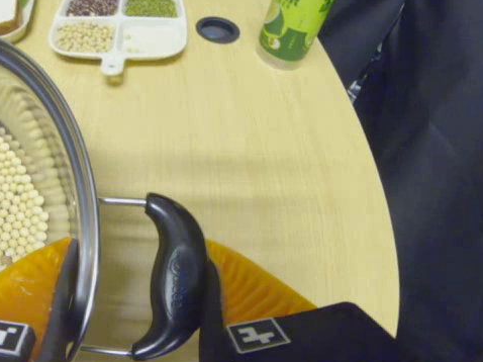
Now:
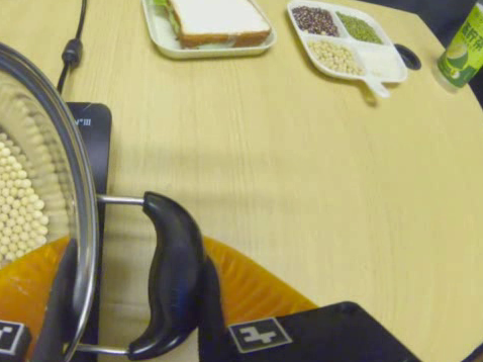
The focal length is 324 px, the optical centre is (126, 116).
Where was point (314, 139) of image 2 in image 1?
hidden
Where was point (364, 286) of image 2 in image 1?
hidden
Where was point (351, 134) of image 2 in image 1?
hidden
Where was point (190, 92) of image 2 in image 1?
out of view
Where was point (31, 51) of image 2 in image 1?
out of view
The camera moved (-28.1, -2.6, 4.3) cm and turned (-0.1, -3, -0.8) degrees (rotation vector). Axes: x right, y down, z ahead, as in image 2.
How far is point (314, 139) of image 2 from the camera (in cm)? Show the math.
In image 1: hidden, so can't triangulate
Depth ≈ 27.7 cm
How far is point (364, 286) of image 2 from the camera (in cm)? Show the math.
In image 1: hidden, so can't triangulate
Depth ≈ 18.2 cm
